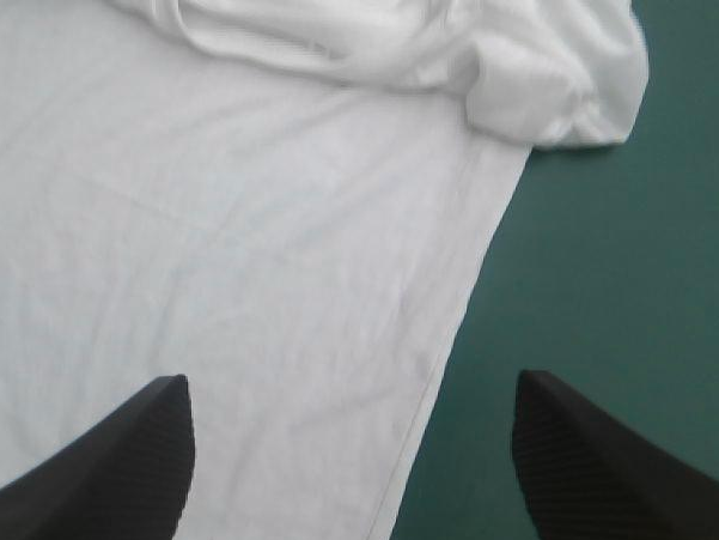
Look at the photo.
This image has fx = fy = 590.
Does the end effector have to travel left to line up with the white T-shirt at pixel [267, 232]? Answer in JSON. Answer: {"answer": true}
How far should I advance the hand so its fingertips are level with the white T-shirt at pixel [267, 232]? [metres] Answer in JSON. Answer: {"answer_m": 0.249}
